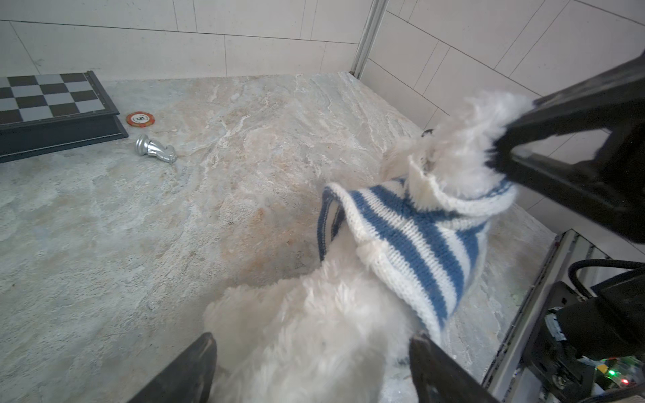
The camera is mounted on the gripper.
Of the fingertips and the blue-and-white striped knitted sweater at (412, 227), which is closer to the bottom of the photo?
The fingertips
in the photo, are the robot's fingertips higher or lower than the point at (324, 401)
Higher
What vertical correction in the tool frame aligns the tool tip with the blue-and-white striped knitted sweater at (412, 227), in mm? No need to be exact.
Up 34 millimeters
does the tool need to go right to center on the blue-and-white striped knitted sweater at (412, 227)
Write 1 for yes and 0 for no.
1
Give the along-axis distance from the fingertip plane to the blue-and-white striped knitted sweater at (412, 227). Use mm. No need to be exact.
32 millimeters
